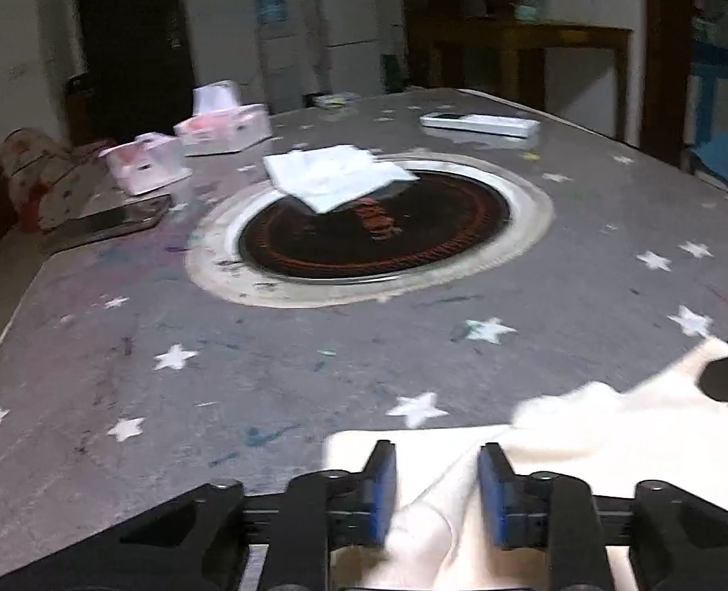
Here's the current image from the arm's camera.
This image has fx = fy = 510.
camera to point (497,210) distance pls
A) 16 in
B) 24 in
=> A
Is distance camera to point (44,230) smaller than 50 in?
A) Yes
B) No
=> B
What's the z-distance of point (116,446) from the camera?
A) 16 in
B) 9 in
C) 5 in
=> B
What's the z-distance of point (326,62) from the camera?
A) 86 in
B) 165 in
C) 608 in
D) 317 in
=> B
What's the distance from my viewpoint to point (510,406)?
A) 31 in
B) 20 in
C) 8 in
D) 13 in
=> C
